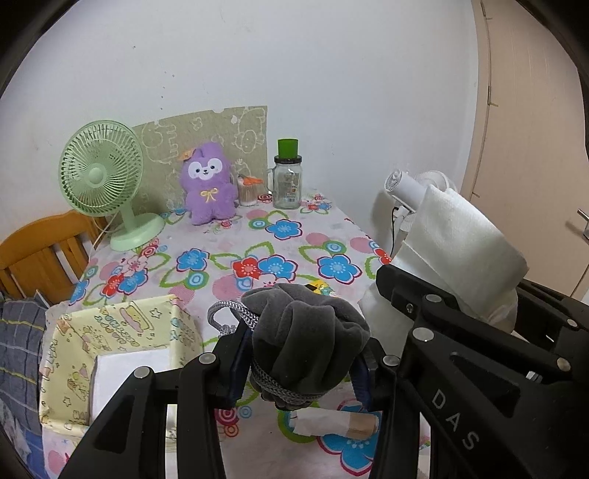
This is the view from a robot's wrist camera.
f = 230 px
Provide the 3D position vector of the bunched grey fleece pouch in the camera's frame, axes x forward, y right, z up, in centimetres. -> (7.7, 0.3, -2.9)
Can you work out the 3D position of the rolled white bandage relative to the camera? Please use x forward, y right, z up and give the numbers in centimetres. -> (18.7, 3.6, -17.2)
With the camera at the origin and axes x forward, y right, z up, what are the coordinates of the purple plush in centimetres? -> (51.1, -22.0, 18.2)
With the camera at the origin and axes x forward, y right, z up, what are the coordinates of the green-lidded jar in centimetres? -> (55.6, -2.1, 20.6)
